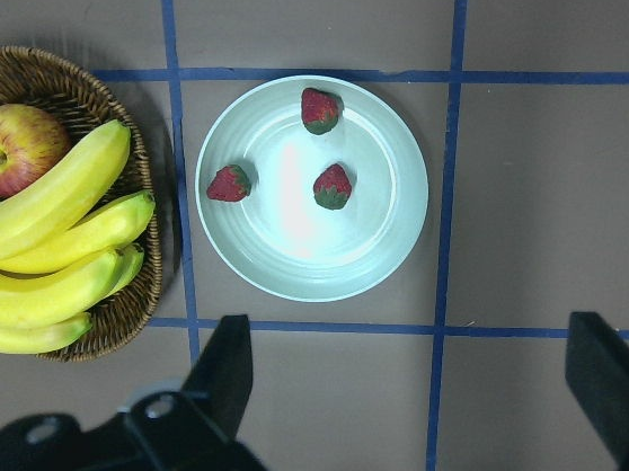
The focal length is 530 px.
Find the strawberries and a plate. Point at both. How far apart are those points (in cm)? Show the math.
Strawberries: pixel (330, 186), depth ≈ 43.1 cm
Plate: pixel (292, 240), depth ≈ 47.5 cm
Gap across the image ≈ 6.1 cm
Depth gap = 47.5 - 43.1 = 4.4 cm
Straight-line distance = √(gap across the image² + depth gap²) = √(6.1² + 4.4²) = 7.5 cm
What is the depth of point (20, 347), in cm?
45.0
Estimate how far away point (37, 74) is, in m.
0.426
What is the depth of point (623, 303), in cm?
48.6
